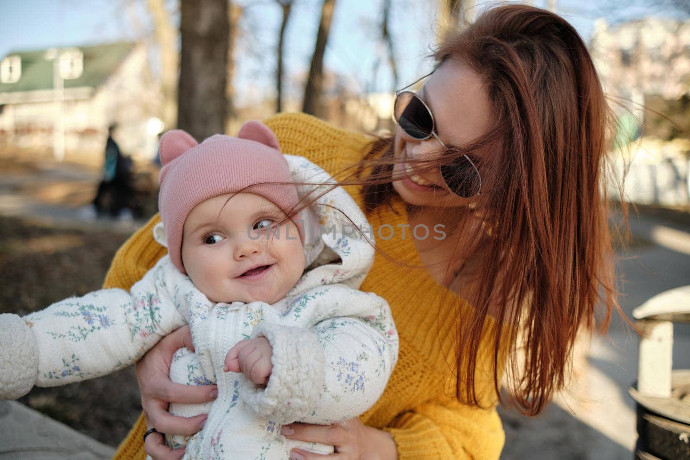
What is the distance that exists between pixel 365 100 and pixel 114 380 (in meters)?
6.49

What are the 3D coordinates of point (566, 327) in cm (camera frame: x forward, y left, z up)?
(154, -66, -29)

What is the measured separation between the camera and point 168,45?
12.3 m

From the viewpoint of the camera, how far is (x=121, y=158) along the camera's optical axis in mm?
9727

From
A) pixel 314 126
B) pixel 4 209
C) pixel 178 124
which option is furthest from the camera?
pixel 4 209

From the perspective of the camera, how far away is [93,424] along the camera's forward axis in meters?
2.95

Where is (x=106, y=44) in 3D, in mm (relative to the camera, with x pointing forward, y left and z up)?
(23219, 10742, 8361)

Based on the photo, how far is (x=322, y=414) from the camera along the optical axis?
3.99ft

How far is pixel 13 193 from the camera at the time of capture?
11750mm

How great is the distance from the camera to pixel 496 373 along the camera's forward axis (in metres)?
1.59

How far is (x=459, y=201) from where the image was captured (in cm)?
164

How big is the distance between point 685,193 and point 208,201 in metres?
13.4

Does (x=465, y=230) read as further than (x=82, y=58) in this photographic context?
No

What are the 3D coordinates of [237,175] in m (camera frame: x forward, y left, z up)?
(1.40, 0.29, 0.15)

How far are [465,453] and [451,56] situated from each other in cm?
128

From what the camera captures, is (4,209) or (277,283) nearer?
(277,283)

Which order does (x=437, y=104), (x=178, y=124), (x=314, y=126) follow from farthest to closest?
1. (x=178, y=124)
2. (x=314, y=126)
3. (x=437, y=104)

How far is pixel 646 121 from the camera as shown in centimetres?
210

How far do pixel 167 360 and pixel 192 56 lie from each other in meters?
3.81

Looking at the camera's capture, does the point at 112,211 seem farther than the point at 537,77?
Yes

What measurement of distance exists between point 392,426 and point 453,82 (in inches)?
44.5

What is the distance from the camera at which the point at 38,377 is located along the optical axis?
1286 millimetres

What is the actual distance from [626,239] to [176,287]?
1.51m
